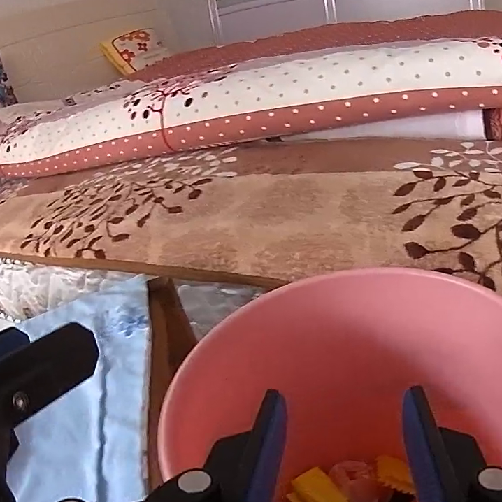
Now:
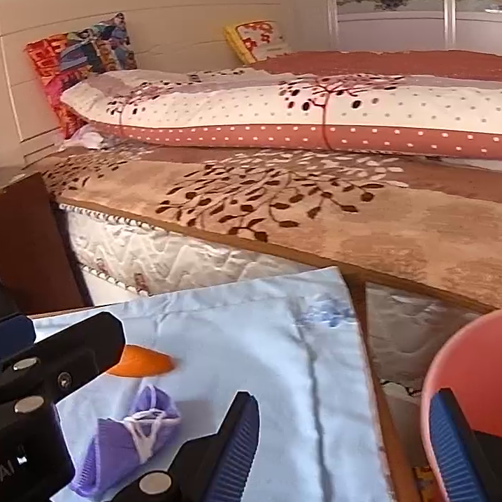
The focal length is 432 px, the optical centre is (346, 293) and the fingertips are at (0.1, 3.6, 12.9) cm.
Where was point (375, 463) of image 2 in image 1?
[137, 468]
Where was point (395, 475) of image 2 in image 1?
[153, 478]
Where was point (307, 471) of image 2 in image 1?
[90, 480]
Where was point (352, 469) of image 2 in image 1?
[119, 475]
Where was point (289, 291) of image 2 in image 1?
[97, 307]
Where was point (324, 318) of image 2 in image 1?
[121, 328]
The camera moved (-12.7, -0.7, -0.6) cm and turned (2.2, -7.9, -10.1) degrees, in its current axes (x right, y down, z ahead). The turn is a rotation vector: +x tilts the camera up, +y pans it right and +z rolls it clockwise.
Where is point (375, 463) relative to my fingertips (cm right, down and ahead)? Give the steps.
Match in image 1: (137, 468)
Lens distortion: too large to triangulate
Depth by eye ≈ 23.8 cm
Right of the camera ≈ 1.7 cm
Down from the camera ≈ 10.0 cm
From the fingertips = (right, down, depth) - fingertips = (1.7, 10.0, 23.8) - (0.1, 3.6, 12.9) = (1.6, 6.4, 10.9) cm
Between the fingers? no
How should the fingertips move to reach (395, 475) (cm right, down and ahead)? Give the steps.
Match in image 1: (153, 478)
Lens distortion: too large to triangulate
Depth by eye ≈ 23.3 cm
Right of the camera ≈ 2.8 cm
Down from the camera ≈ 10.6 cm
From the fingertips = (right, down, depth) - fingertips = (2.8, 10.6, 23.3) - (0.1, 3.6, 12.9) = (2.7, 7.0, 10.4) cm
Between the fingers? no
